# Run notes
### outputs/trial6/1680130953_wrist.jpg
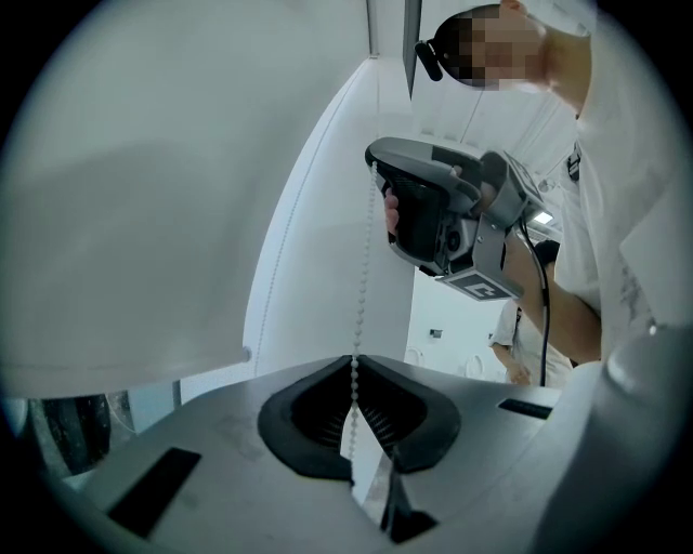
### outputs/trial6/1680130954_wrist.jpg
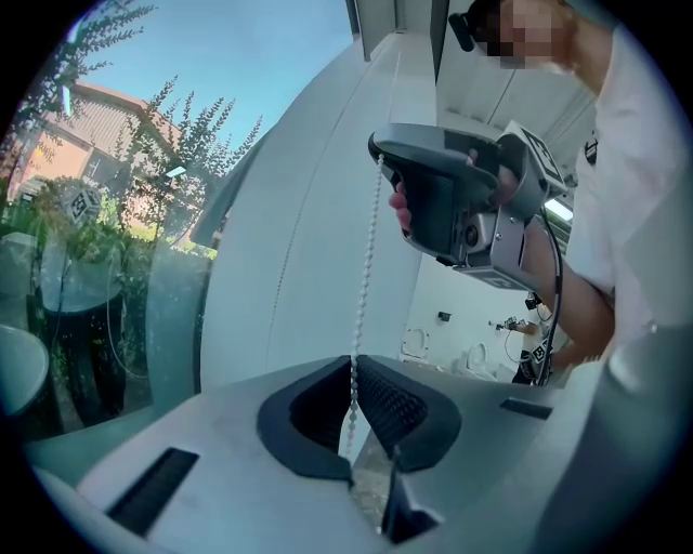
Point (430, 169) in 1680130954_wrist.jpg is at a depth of 0.11 m.
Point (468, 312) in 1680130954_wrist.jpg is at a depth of 2.19 m.
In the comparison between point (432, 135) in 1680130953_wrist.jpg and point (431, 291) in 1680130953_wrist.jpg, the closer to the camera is point (432, 135) in 1680130953_wrist.jpg.
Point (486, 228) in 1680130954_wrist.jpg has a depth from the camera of 0.09 m.
